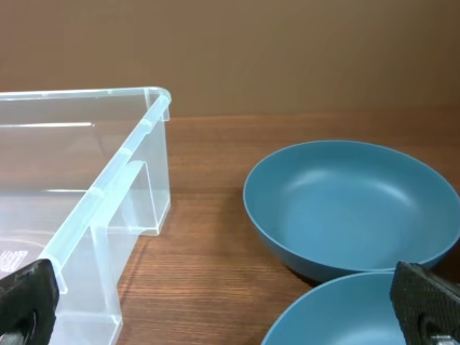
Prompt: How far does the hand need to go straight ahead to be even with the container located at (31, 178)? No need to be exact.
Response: Roughly 32 cm ahead of the tips.

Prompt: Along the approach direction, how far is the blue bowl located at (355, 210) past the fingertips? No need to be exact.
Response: The blue bowl located at (355, 210): 25 cm.

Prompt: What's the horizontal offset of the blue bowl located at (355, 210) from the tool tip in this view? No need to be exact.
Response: 13 cm right, approximately.

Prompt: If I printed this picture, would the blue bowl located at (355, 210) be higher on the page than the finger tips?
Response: Yes.

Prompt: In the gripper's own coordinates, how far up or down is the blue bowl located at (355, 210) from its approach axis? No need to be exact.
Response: Move 15 cm down.

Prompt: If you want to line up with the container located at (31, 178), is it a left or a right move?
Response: Left, I think.

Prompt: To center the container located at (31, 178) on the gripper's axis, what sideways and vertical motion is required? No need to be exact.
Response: Move 26 cm left and 15 cm down.

